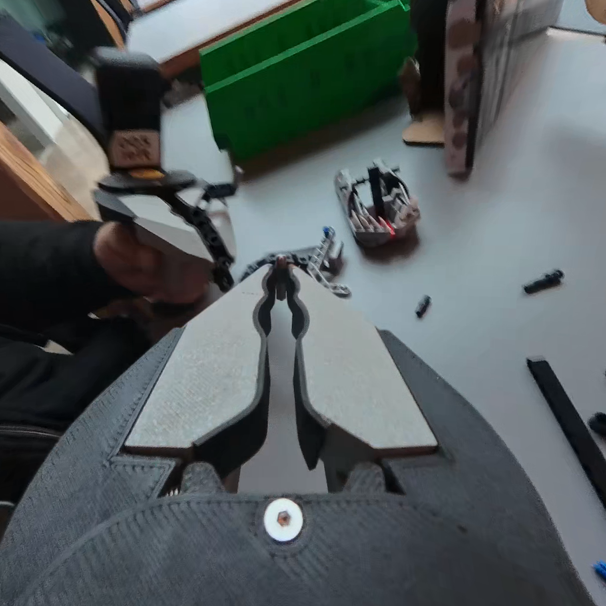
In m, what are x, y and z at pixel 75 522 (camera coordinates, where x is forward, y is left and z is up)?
(0.051, 0.037, -0.036)

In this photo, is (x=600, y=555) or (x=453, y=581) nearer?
(x=453, y=581)

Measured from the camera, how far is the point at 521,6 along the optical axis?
11.49 inches

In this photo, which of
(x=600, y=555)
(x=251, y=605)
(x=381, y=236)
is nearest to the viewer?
(x=251, y=605)

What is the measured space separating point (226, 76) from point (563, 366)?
61.1cm

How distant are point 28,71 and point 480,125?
4.176ft

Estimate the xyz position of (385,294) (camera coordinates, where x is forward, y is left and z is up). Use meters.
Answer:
(0.262, -0.066, 0.008)

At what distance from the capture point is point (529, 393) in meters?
0.196

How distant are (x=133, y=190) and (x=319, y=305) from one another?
0.199m

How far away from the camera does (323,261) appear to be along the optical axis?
0.277 meters

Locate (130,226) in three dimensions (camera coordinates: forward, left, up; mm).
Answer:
(202, 113, 51)

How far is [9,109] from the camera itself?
3470 millimetres

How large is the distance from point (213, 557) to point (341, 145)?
445 mm

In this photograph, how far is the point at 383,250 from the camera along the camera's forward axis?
29.1 centimetres

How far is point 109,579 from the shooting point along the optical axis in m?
0.043

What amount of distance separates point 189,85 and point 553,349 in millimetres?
879

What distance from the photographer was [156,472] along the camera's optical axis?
5.8cm

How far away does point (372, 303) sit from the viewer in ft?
0.854

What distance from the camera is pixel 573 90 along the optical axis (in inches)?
13.79

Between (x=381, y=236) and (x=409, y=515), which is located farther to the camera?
(x=381, y=236)

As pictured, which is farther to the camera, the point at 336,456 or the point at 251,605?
the point at 336,456

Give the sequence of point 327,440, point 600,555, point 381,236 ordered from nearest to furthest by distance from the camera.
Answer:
point 327,440, point 600,555, point 381,236

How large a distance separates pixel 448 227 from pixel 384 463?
26.5cm
